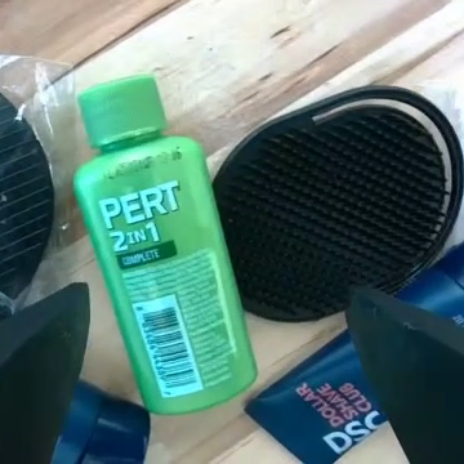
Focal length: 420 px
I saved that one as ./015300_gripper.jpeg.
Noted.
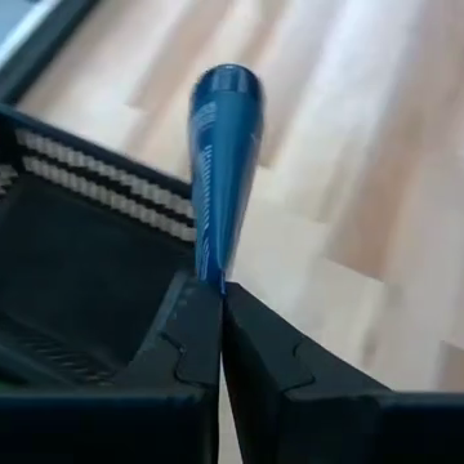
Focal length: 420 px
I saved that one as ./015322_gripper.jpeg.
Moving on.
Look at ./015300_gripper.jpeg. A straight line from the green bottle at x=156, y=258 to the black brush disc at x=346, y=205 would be 0.073 metres long.
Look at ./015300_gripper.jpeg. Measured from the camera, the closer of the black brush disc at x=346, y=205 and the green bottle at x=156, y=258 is the green bottle.
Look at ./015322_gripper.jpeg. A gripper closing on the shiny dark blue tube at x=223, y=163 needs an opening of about 0.017 metres.
